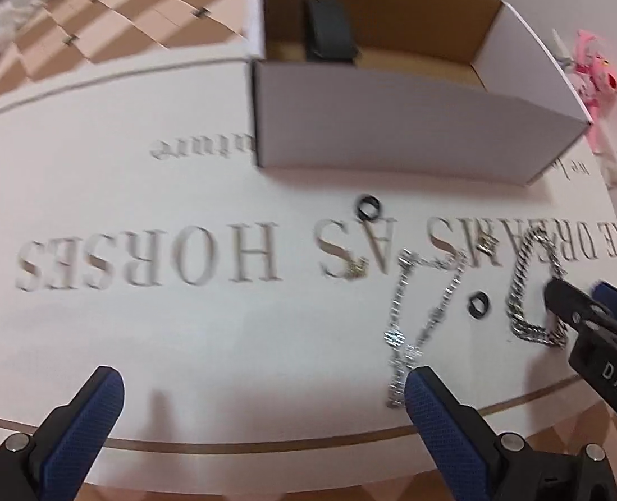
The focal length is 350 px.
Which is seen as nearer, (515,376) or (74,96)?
(515,376)

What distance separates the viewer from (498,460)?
0.062 meters

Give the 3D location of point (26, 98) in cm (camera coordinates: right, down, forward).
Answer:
(-21.3, -12.5, 18.1)

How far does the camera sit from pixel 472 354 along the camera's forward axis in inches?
6.01

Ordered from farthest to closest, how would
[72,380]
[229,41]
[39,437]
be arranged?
[229,41] > [72,380] > [39,437]

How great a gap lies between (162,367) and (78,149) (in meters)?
0.141

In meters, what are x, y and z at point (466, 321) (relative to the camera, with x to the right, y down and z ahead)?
(0.081, 0.034, 0.158)

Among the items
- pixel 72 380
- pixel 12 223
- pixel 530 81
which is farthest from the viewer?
pixel 530 81

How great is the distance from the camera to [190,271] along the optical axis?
151 mm

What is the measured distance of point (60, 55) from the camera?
20.0cm

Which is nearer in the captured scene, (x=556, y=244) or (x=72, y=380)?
(x=72, y=380)

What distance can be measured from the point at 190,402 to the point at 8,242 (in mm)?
143

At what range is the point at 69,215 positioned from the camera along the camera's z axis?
0.503ft

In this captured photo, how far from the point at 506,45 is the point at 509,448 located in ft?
0.809

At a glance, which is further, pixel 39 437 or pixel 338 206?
pixel 338 206

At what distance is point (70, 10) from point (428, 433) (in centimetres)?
43.9

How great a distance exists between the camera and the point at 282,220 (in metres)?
0.166

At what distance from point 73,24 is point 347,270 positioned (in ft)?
1.088

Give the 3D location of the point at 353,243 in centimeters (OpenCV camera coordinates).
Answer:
(2.2, -0.3, 16.5)

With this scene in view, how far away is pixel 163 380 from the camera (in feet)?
0.434

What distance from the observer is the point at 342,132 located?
0.150 m

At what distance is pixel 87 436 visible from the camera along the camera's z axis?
0.234 feet

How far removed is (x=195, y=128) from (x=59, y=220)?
93 mm
